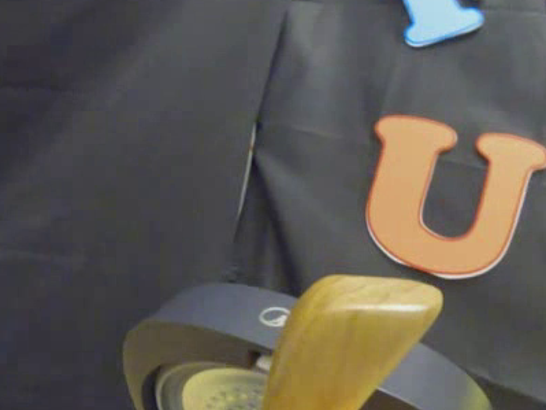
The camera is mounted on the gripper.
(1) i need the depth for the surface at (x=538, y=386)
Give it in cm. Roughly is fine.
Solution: ~58 centimeters
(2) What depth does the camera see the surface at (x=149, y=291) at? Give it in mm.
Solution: ~911 millimeters
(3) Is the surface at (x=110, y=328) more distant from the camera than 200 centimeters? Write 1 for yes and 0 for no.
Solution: 0
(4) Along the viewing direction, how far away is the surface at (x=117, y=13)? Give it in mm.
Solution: ~957 millimeters
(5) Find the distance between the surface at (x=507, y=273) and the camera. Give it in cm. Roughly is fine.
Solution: ~67 centimeters
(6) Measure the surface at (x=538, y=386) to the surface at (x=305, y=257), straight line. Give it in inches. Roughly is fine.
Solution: ~21 inches
